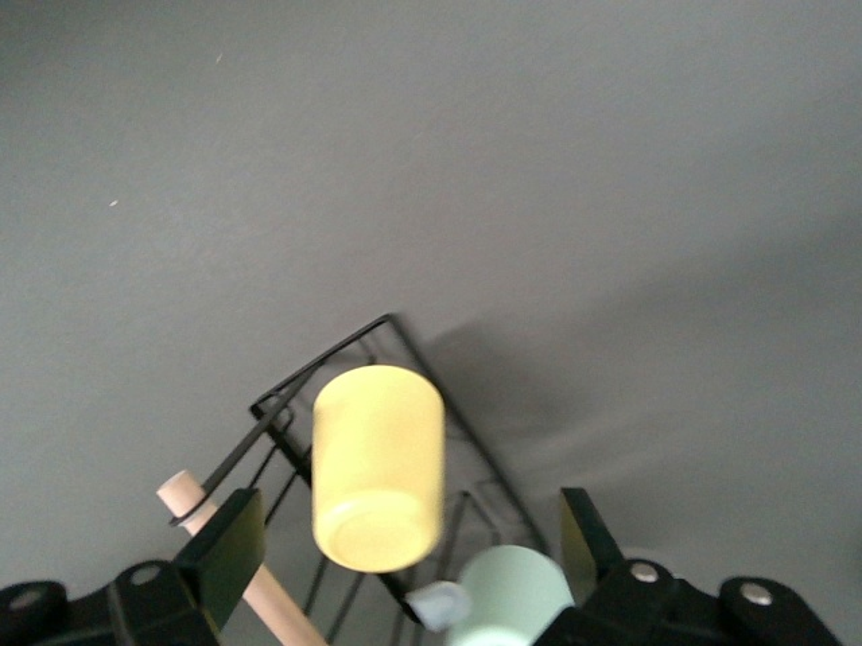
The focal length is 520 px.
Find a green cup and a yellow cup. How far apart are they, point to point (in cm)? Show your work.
Green cup: pixel (519, 599), depth ~ 28.0 cm
Yellow cup: pixel (377, 464), depth ~ 23.8 cm
Offset across the image ~ 11.1 cm
Depth offset = 28.0 - 23.8 = 4.2 cm
Straight-line distance = sqrt(offset across the image**2 + depth offset**2) = sqrt(11.1**2 + 4.2**2) = 11.9 cm
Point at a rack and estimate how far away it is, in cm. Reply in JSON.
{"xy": [337, 353], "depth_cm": 37.8}
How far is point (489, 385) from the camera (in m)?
0.37
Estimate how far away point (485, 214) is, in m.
0.34
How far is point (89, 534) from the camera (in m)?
0.45
